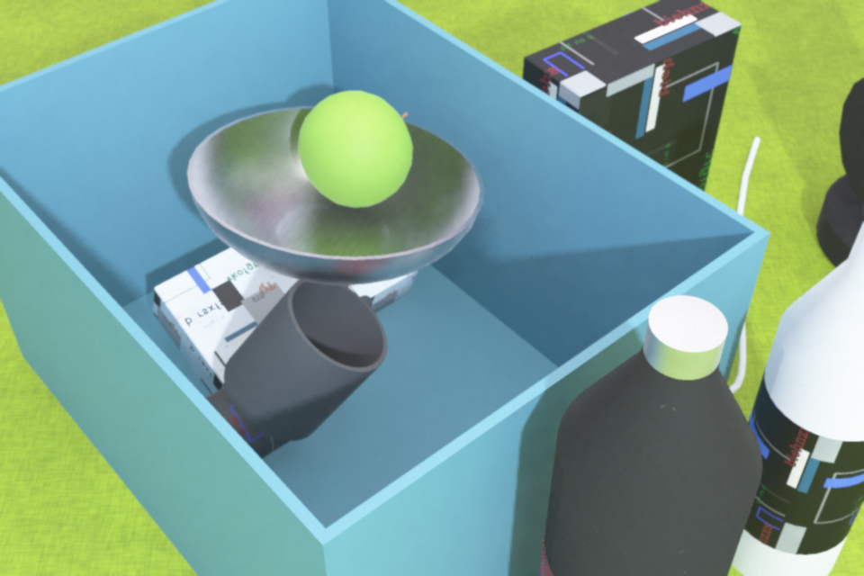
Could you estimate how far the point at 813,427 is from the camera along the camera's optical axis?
1.944 ft

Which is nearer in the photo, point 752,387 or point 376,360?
point 376,360

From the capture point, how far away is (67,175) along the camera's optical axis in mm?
765

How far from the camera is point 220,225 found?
0.65m

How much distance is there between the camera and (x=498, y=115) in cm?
73.6

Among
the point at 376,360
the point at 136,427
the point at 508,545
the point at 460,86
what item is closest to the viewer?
the point at 508,545

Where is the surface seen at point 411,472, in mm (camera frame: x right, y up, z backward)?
(-9, -81, -490)

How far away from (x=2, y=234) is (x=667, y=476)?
0.44 meters

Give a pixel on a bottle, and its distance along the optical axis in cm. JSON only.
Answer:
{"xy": [654, 459], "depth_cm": 44.5}

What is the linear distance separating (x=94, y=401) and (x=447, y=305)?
11.26 inches

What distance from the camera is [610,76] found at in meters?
0.72

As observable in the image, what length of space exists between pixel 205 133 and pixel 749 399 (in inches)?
17.40

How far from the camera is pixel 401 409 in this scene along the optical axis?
31.29 inches

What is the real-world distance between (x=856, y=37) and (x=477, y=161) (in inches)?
22.65

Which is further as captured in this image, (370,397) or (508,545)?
(370,397)

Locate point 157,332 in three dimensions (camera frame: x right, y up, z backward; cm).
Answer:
(-20.9, -3.4, -84.8)

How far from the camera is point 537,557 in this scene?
63.6cm

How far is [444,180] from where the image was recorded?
29.83 inches
